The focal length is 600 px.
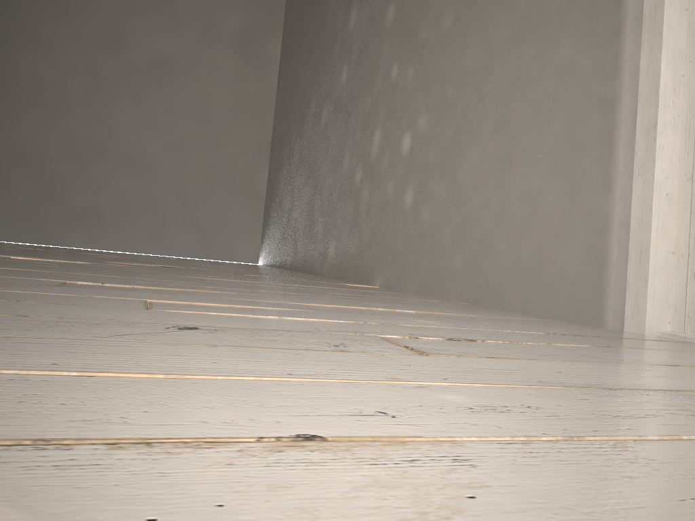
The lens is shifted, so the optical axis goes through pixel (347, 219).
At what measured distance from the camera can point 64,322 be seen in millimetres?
684

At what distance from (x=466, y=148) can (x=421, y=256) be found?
18.8 inches

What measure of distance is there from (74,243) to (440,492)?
5349mm

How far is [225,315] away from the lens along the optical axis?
3.04 feet

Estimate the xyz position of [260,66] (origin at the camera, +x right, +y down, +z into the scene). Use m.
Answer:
(-0.82, -1.44, 5.65)

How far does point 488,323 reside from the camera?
1218mm

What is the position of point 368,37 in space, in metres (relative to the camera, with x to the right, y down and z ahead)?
(0.11, -0.99, 3.26)

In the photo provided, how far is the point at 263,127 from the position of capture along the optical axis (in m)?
5.63

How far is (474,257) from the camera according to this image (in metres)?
1.97

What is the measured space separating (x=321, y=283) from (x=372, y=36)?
57.3 inches

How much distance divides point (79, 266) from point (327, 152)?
6.51 ft

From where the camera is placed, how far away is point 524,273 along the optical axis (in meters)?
1.70

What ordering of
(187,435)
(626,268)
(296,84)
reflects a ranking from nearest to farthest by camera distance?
(187,435), (626,268), (296,84)

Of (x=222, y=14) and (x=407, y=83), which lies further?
(x=222, y=14)

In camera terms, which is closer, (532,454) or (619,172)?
(532,454)

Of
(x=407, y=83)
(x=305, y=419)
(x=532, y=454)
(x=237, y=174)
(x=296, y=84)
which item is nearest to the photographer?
(x=532, y=454)

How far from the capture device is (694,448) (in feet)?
1.28

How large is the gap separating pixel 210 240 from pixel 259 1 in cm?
229

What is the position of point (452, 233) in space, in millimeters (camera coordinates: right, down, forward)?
(371, 50, 2125)

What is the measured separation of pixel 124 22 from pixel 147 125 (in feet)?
3.02

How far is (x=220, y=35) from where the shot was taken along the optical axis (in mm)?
5534

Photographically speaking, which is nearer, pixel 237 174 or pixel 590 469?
pixel 590 469

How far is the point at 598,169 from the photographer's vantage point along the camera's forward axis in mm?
1468
